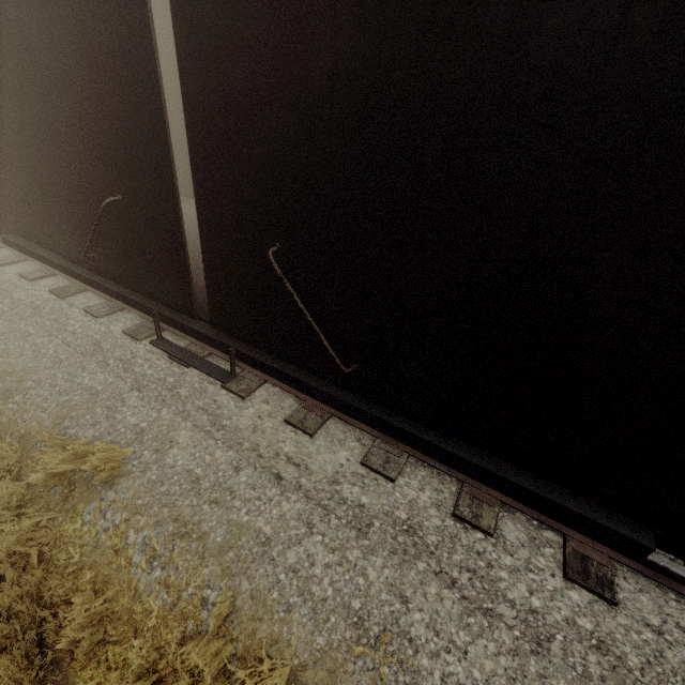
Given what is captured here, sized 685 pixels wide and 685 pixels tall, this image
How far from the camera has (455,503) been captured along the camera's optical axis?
11.3ft

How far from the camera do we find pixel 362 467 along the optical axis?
12.1 feet

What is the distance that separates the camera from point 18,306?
226 inches

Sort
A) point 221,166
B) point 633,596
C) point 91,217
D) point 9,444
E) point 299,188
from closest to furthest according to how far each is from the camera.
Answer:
point 299,188
point 221,166
point 633,596
point 91,217
point 9,444

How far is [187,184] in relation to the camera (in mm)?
7316

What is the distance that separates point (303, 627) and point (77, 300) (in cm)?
613

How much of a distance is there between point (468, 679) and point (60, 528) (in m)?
3.83

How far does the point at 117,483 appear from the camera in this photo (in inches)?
137

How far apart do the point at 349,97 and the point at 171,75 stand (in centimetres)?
658

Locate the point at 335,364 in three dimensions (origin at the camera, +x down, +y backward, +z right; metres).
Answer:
(0.18, -2.75, -0.06)

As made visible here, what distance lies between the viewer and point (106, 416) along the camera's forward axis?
4086 millimetres

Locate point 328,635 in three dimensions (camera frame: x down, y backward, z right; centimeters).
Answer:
(225, -263, -11)

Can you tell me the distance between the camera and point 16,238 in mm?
4723

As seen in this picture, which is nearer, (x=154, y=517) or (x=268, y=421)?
(x=154, y=517)

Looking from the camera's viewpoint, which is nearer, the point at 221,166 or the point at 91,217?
the point at 221,166

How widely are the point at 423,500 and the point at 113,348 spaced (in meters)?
4.66

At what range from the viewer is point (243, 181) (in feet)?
7.90

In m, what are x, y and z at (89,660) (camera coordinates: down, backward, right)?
(2.55, -2.74, -2.02)

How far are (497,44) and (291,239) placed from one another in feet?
4.92

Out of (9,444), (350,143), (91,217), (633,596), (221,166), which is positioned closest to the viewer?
(350,143)

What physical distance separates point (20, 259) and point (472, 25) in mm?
8844

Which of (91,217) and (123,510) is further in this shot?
(91,217)

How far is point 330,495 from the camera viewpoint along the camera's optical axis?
348 centimetres
